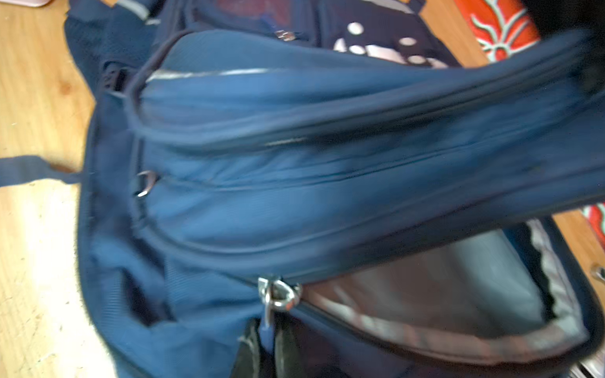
Prompt: Which is farther away in this picture, pixel column 310, row 18 or pixel column 67, row 346?
Response: Pixel column 310, row 18.

Prompt: Which of the two, pixel column 33, row 237 or pixel column 254, row 104, is further from the camera?
Response: Pixel column 33, row 237.

Prompt: How far are pixel column 33, row 237 and pixel column 32, row 328 from each other?
Response: 7 centimeters.

Prompt: Quick one: pixel column 74, row 11 nearer the lens than pixel column 32, row 328?
Response: No.

Prompt: How far away from the viewer does pixel column 122, row 33 sit?
Response: 23 centimeters.

Prompt: I want to know how far pixel column 310, row 18 is from pixel column 122, row 33.
Response: 19 centimeters.

Prompt: Any idea how far pixel column 67, row 346 is from pixel column 254, row 104?
Response: 26 centimeters.

